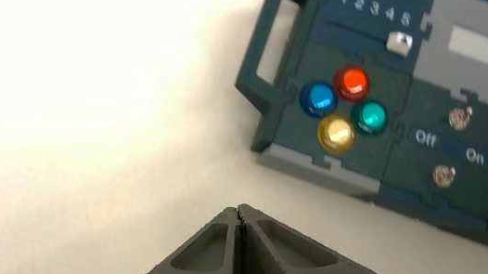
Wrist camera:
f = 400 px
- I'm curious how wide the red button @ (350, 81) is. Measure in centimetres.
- About 3.0 centimetres across.
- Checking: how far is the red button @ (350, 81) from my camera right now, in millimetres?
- Around 342 millimetres.
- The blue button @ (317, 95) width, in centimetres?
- Around 3.0 centimetres across.
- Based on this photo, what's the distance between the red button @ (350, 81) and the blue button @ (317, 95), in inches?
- roughly 1.2 inches
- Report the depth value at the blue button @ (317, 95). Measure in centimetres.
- Maybe 33.8 centimetres.
